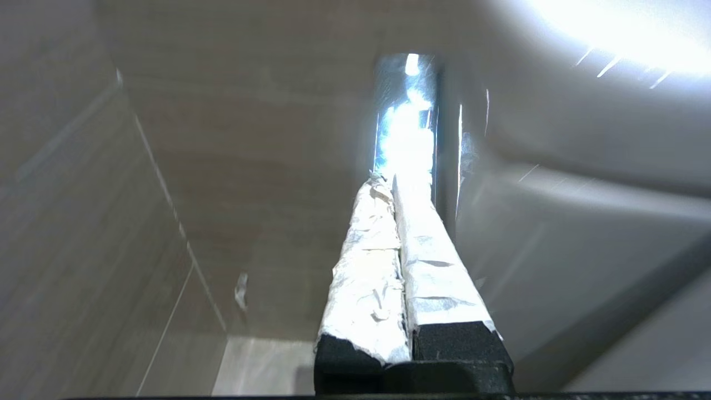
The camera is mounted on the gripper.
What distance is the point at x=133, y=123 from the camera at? ~37.1 centimeters
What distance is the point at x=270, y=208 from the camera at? ~46.6 centimeters
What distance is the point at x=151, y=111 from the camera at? ~36.4 centimeters
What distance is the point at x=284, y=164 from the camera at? ~41.5 centimeters
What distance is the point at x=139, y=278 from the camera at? ~41.1 centimeters
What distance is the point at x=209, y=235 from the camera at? ~50.5 centimeters
